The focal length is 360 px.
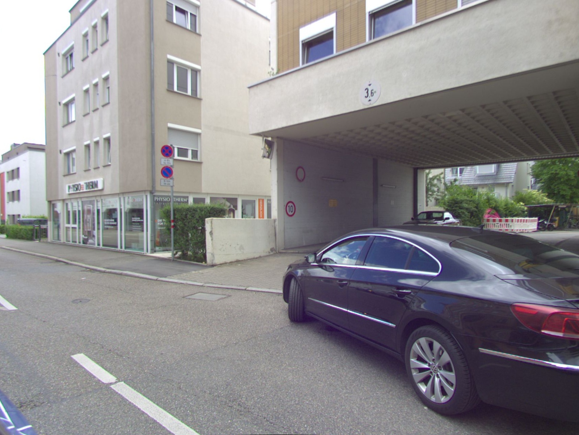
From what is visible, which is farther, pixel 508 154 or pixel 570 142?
pixel 508 154

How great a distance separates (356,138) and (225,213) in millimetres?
5443

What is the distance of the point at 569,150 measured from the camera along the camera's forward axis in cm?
1633

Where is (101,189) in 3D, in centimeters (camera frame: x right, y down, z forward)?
(-888, -128, 1683)

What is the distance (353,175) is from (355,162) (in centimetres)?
68

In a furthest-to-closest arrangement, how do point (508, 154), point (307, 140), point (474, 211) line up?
point (474, 211) > point (508, 154) > point (307, 140)

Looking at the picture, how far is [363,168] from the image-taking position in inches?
670

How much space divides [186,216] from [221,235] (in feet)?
4.81

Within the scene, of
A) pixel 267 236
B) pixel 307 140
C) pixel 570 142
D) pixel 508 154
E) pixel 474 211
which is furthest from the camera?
pixel 474 211

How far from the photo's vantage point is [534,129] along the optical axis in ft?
39.8

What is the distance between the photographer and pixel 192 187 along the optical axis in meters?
15.7

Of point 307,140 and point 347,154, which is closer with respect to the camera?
point 307,140

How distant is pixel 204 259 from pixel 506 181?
4047cm

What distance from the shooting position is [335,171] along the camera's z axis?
1535cm

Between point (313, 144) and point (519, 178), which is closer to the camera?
point (313, 144)

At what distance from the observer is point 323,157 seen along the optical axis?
48.2 feet

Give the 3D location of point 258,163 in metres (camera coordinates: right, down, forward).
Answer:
(-1.62, -2.70, 18.66)

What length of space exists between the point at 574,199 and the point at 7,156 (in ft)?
249

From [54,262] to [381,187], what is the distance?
1487cm

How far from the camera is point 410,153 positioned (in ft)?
55.2

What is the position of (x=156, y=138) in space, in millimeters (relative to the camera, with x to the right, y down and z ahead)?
(-5385, -3108, 14460)

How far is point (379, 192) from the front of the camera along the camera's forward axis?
59.9 feet

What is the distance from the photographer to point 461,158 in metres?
18.3
